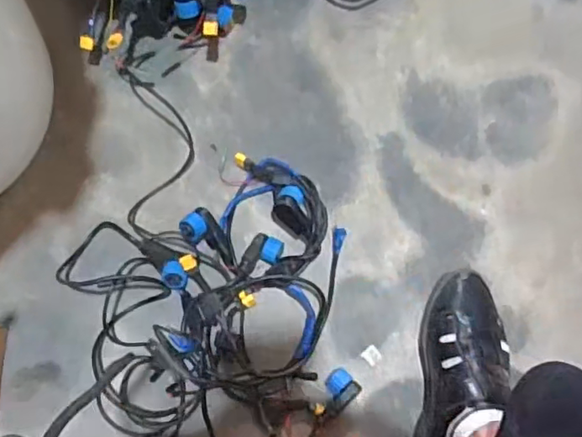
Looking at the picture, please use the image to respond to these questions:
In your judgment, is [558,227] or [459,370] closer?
[459,370]

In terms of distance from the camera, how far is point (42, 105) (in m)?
0.67

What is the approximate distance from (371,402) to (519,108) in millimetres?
428

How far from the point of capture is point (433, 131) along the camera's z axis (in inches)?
30.10

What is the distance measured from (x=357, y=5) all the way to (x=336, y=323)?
421 mm

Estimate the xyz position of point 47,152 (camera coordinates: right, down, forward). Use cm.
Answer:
(-31.7, -8.5, 68.4)

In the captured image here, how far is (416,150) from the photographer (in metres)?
0.76

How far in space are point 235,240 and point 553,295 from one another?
1.351 ft

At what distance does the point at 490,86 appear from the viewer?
31.19 inches

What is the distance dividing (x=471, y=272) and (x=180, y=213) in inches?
14.65

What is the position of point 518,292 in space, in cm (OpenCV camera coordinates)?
(28.5, 9.7, 75.1)

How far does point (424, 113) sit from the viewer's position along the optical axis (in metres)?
0.77

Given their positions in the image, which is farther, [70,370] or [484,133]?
[484,133]

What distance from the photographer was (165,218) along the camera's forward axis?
0.70 m

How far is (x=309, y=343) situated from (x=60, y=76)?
1.571 feet

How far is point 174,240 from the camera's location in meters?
0.67

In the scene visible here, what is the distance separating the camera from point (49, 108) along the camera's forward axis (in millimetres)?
688

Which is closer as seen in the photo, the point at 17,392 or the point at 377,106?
the point at 17,392

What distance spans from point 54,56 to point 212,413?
20.28 inches

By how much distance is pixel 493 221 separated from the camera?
0.76m

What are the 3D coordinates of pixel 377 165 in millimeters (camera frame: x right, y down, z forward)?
(108, -67, 752)
